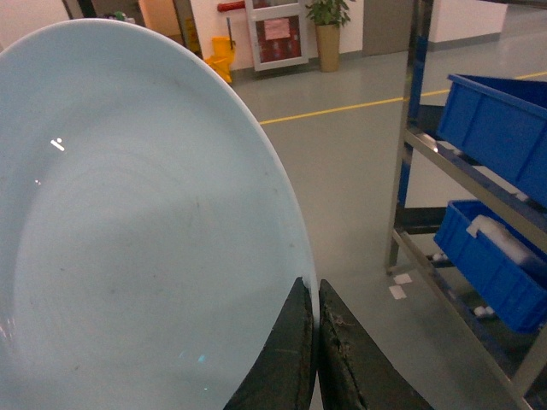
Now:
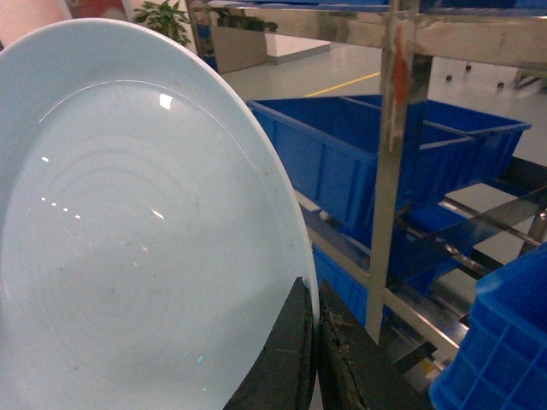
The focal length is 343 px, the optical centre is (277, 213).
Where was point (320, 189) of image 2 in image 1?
[524, 170]
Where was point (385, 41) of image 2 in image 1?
out of view
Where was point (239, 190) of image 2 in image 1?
moved
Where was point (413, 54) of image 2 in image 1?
out of view
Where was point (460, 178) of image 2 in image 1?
out of view
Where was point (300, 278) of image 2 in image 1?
on the gripper
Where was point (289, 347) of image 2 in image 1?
on the gripper
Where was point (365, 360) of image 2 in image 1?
on the gripper
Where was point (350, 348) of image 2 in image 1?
on the gripper
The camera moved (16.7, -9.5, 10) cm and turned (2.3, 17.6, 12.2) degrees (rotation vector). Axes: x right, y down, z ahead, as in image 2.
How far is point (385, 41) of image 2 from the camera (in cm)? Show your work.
Same point in image 1: out of view, so can't triangulate
Depth ≈ 40.6 cm
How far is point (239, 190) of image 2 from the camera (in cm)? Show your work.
Same point in image 1: it moved, so can't triangulate
Depth ≈ 10.7 cm
